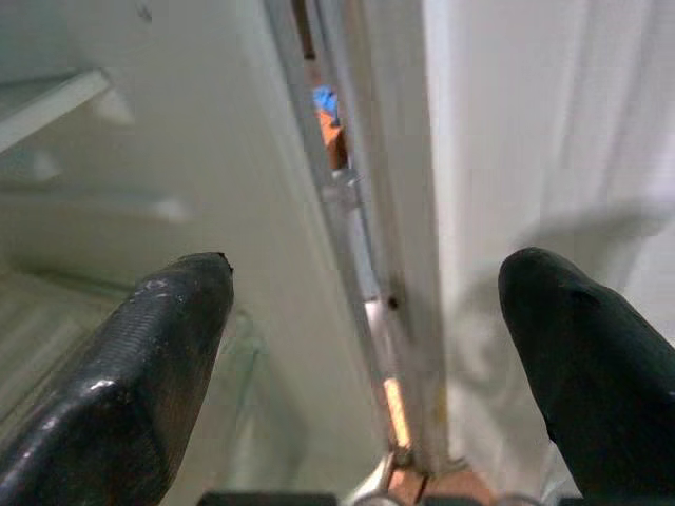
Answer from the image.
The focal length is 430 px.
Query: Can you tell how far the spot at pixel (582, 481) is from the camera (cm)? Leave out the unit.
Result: 7.3
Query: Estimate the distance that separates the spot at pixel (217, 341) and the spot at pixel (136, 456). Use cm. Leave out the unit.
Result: 3.5
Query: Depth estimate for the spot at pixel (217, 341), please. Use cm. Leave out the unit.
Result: 9.5
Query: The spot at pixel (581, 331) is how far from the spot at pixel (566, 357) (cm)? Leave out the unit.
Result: 0.6
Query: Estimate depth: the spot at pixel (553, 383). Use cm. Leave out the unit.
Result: 7.9
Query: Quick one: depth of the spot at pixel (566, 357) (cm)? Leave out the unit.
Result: 7.5
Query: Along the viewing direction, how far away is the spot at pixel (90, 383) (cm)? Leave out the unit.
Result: 5.7
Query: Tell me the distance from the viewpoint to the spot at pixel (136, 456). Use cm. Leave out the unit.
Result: 6.2
